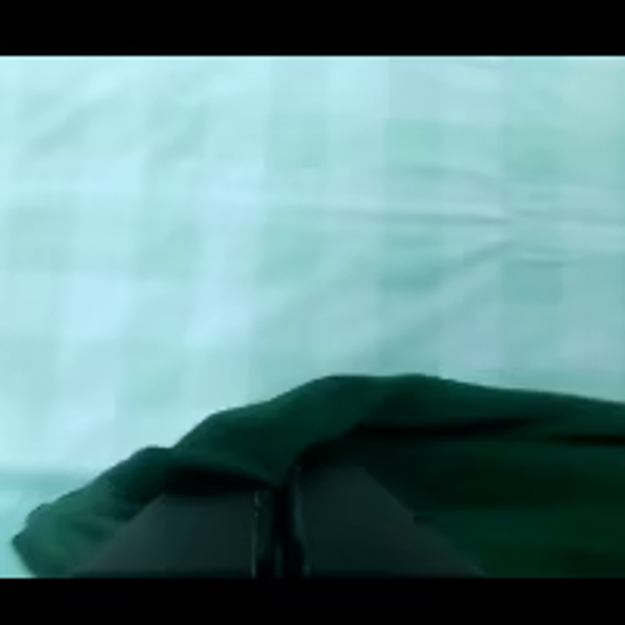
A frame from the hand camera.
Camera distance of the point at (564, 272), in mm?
497

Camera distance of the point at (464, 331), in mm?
485

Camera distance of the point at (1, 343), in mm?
466

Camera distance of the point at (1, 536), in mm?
445

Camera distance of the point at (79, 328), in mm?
470

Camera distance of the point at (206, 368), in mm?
470

